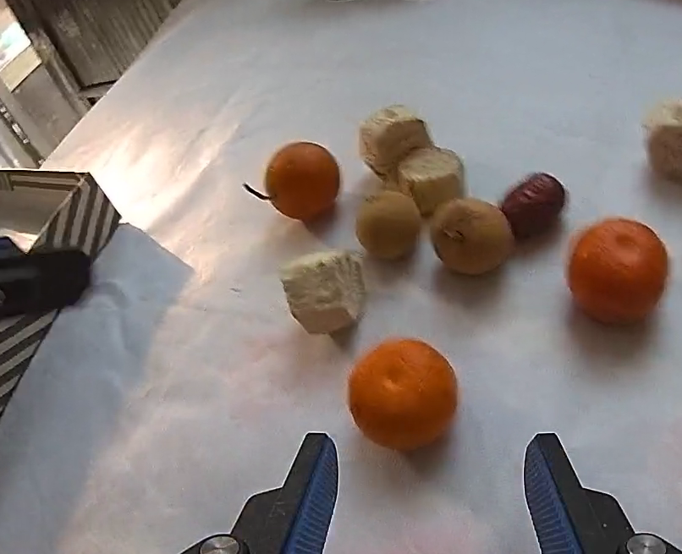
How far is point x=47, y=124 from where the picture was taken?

Looks like 70.3 inches.

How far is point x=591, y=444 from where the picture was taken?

Looks like 5.2 inches.

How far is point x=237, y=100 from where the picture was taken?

Looks like 12.3 inches.

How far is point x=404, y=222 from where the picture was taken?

Looks like 7.2 inches.

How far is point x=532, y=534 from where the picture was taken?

Looks like 4.8 inches.

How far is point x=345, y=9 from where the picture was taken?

Looks like 14.0 inches.

